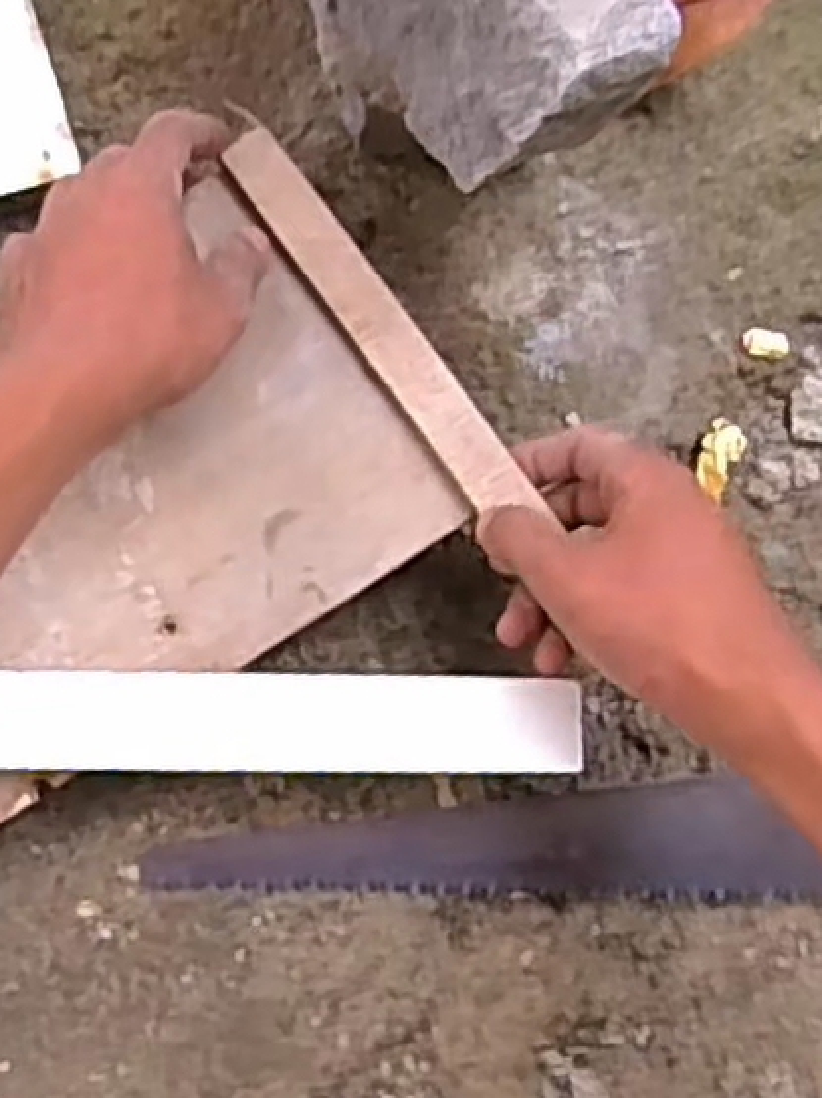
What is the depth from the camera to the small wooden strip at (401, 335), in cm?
49.8
